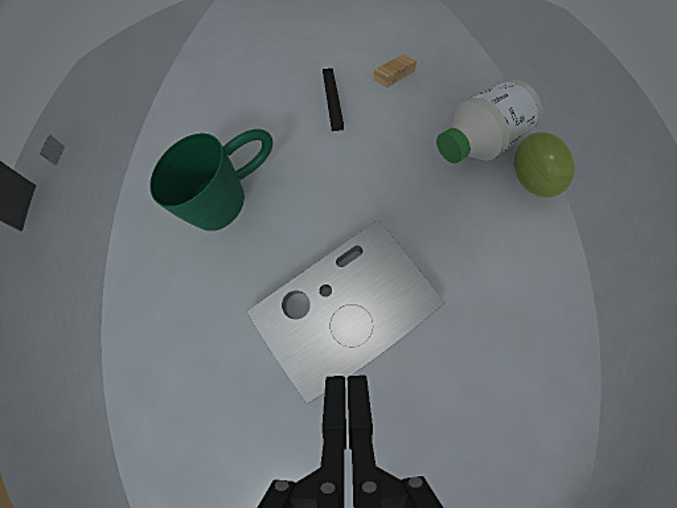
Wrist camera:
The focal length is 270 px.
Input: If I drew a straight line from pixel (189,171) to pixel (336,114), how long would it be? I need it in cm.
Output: 15.8
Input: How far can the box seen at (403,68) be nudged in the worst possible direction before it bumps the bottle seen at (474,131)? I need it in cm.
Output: 9.1
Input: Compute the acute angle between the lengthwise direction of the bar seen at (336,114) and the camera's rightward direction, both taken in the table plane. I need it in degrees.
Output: 83
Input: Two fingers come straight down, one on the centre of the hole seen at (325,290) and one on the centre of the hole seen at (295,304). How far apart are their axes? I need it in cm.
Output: 2.5
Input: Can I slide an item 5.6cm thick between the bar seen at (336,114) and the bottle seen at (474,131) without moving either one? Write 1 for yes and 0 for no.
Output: 1
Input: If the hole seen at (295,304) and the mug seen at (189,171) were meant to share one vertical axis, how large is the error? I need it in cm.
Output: 13.2
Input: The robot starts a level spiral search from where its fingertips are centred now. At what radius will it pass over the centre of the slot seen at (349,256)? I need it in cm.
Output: 8.7
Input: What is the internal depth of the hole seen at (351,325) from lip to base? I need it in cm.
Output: 0.5
